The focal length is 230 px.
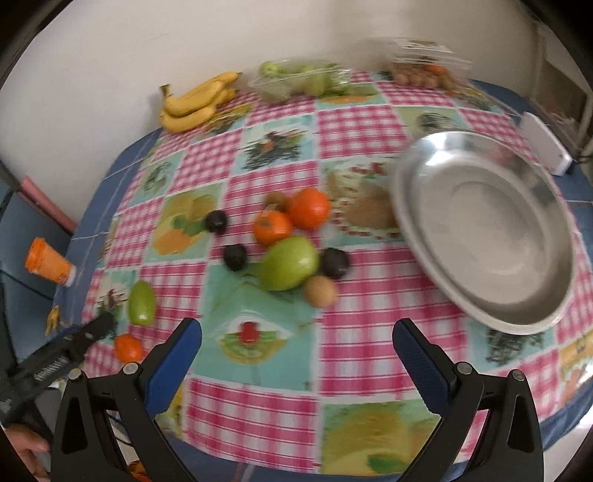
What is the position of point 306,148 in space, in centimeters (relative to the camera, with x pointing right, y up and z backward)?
(1.5, 14.0, -27.7)

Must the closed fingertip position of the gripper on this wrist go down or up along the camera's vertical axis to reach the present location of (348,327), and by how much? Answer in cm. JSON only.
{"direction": "down", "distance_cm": 2.1}

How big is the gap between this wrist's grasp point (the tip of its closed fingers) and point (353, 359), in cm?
6.7

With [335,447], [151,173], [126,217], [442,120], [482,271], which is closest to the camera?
[335,447]

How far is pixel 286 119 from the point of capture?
0.32 m

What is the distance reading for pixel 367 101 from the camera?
29.6 cm

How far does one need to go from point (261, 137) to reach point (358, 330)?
0.30 meters

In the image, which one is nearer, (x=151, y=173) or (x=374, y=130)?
(x=374, y=130)

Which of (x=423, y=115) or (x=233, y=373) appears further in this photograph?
(x=423, y=115)

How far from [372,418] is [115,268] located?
39.5 cm

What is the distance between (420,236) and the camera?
0.575ft

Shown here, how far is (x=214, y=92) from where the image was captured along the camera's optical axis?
36.9 centimetres

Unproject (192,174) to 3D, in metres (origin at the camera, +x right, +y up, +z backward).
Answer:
(-0.165, 0.130, -0.323)

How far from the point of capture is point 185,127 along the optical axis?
411 mm

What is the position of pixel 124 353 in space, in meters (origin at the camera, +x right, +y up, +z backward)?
(-0.188, -0.109, -0.180)

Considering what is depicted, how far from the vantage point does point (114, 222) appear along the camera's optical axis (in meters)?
0.35

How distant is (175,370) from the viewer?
7.5cm

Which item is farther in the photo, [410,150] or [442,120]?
[442,120]

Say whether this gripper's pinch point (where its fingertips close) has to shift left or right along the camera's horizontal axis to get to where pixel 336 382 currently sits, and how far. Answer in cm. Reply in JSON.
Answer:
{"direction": "right", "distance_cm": 3.0}

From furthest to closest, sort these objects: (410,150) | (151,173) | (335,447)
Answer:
(151,173), (410,150), (335,447)

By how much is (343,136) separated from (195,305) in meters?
0.28

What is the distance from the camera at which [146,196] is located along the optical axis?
34.2 centimetres

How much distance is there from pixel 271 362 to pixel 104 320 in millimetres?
154

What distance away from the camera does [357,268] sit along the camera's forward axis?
0.624 feet

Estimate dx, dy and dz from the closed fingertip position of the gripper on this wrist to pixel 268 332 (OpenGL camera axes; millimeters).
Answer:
(-24, -29, -55)

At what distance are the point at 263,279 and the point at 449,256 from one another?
165mm

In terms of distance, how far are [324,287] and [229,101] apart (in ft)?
1.69
